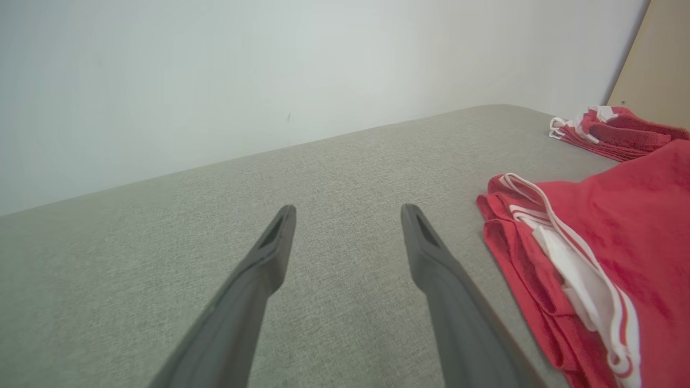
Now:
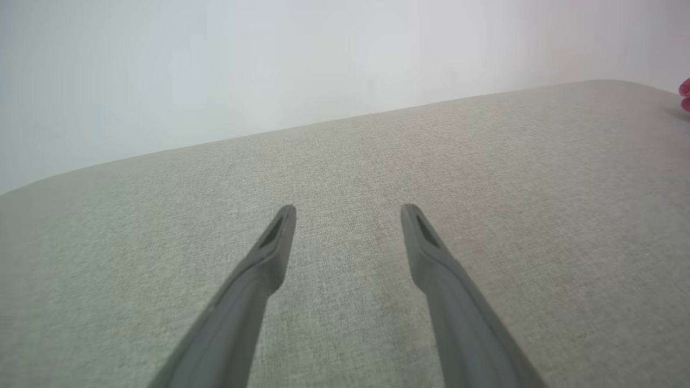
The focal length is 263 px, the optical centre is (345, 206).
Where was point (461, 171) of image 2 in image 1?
[341, 208]
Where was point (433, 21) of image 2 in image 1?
[337, 62]
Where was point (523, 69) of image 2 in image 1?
[424, 100]
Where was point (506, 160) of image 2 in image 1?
[381, 194]
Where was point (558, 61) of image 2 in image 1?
[452, 92]
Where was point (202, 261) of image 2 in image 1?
[75, 327]
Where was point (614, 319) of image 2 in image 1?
hidden
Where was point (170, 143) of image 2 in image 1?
[71, 189]
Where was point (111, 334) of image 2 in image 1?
out of view
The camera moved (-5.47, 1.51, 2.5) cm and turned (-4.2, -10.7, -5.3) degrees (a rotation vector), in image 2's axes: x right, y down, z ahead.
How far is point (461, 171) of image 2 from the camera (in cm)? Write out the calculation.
In image 1: (341, 208)
Lens distortion: small
Corrected for the turn = (341, 208) rotated by (4.2, 10.7, 5.3) degrees = (391, 190)
Shift in x = 391 - 461 = -70 px
Pixels from centre = 391 - 345 = 46 px
Depth = (focal length * move right - pixels from centre * move ahead) / shift = (263 * (-5.47) - 46 * 2.5) / (-70) = (-1438.61 - 115) / (-70) = -1553.61 / (-70) = 22.2 cm
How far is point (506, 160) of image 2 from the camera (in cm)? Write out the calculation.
In image 1: (381, 194)
Lens distortion: small
Corrected for the turn = (381, 194) rotated by (4.2, 10.7, 5.3) degrees = (435, 179)
Shift in x = 435 - 506 = -71 px
Pixels from centre = 435 - 345 = 90 px
Depth = (focal length * move right - pixels from centre * move ahead) / shift = (263 * (-5.47) - 90 * 2.5) / (-71) = (-1438.61 - 225) / (-71) = -1663.61 / (-71) = 23.4 cm
